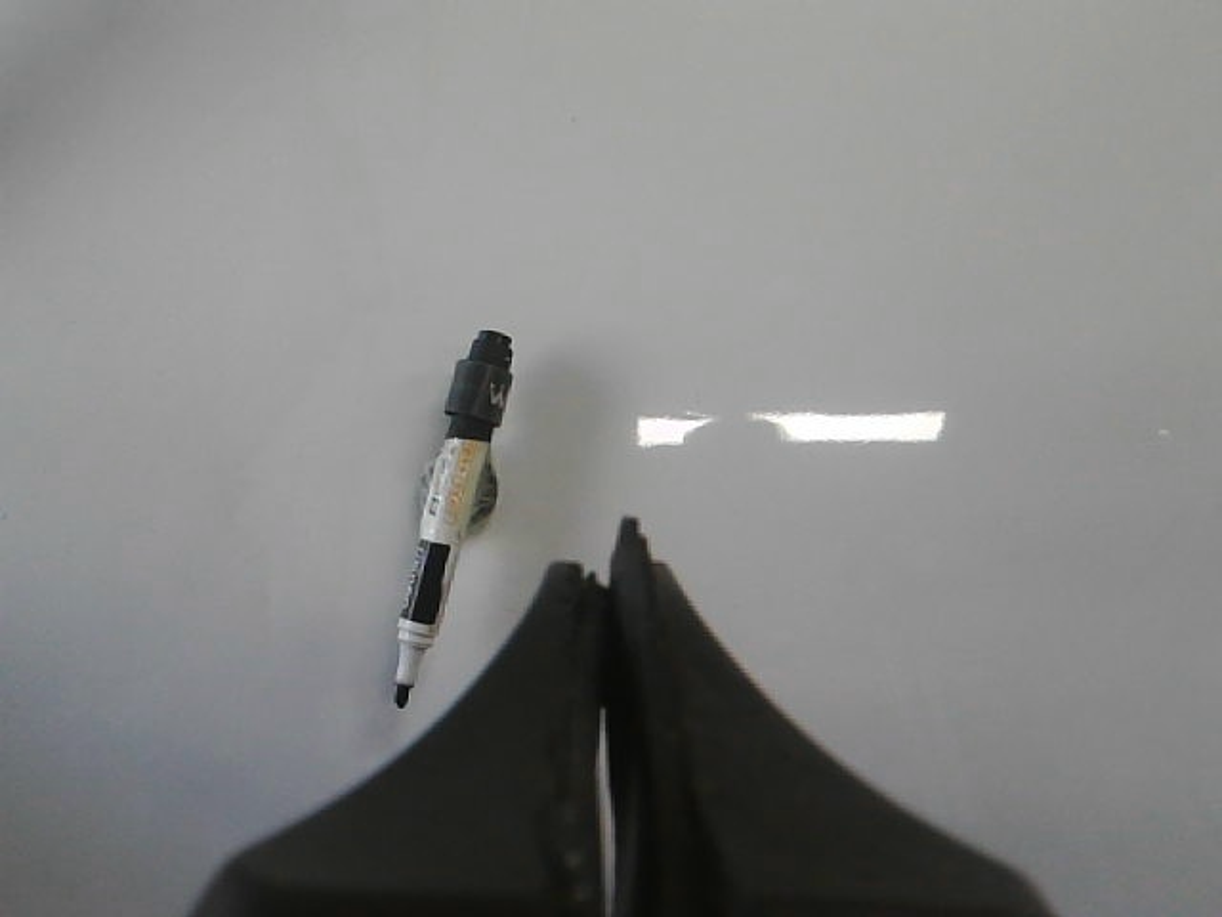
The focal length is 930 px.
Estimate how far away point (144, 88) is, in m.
0.377
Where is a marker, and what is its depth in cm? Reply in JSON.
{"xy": [478, 396], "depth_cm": 34.1}
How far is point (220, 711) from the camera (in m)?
0.353
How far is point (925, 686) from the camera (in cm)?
36.3
